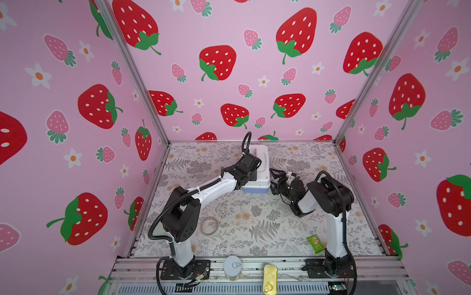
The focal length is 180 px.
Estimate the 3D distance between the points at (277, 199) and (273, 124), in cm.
49.3
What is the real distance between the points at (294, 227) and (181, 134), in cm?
91.1
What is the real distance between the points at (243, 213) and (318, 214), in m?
0.377
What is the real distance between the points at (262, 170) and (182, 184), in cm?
46.5
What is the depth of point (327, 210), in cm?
58.4
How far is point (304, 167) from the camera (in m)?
1.103
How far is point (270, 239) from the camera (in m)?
0.840
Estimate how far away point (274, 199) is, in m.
0.964
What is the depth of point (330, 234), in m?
0.640
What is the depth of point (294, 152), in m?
1.188
